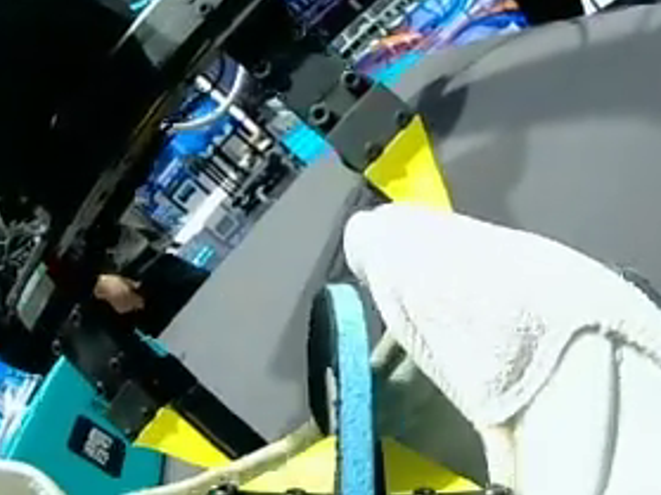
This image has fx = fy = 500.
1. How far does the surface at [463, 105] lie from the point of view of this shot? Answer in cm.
The camera is separated from the surface at [463, 105] by 48.5 cm.
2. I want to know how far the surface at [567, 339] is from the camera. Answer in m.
The camera sees the surface at [567, 339] at a depth of 0.074 m.
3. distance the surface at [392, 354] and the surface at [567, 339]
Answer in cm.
The distance from the surface at [392, 354] to the surface at [567, 339] is 4.8 cm.
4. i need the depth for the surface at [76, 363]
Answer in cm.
The camera sees the surface at [76, 363] at a depth of 14.8 cm.
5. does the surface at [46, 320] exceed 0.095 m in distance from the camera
yep
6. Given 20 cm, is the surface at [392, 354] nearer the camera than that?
yep
